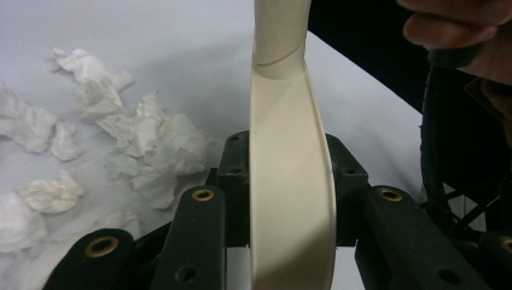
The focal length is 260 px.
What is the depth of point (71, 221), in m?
0.15
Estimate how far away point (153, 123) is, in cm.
18.7
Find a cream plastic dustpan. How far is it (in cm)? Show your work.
Position in the image: (292, 184)
Endpoints: (250, 145), (326, 145)
Apparent span = 326 - 250 = 76 px
Actual span ≈ 2.4 cm
Distance = focal length · actual span / apparent span = 260 · 2.4 / 76 = 8.2 cm
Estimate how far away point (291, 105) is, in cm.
9.4
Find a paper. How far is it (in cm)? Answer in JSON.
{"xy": [52, 196], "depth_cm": 15.0}
